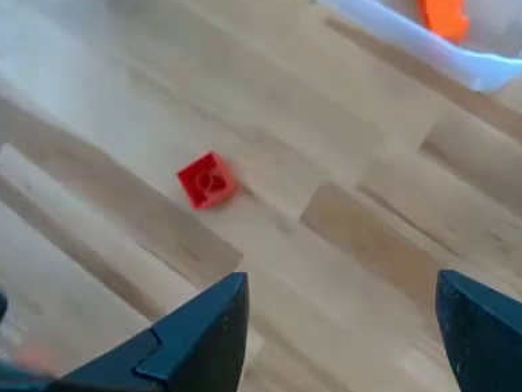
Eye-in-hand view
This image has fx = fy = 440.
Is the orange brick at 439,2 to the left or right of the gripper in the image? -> right
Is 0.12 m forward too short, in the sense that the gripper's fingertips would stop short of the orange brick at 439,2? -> yes
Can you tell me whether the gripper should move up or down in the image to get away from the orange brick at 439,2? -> down
